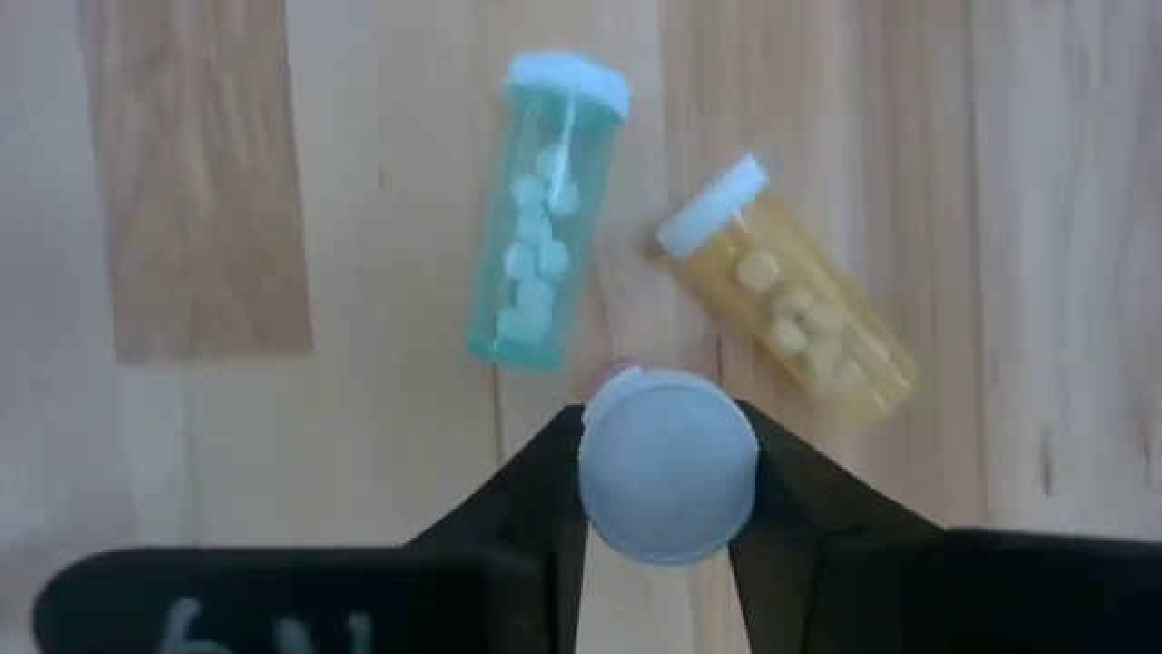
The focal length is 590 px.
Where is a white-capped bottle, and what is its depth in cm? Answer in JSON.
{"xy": [663, 465], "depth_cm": 8.2}
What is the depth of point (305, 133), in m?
0.138
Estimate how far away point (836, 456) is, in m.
0.148
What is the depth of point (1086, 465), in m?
0.150
